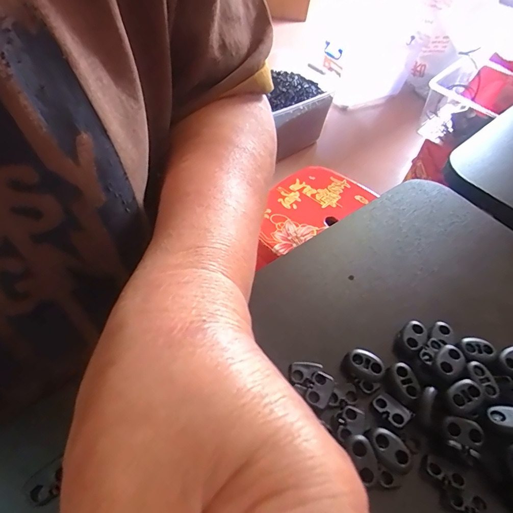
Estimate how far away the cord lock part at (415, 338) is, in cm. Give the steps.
Endpoints: (413, 320), (413, 351)
Real size ≈ 1.8 cm
Size in pixels = 351 − 320 = 31 px
Focal length ≈ 370 px
Distance = focal length × real size ÷ size in pixels = 370 × 1.8 ÷ 31 = 21.5 cm
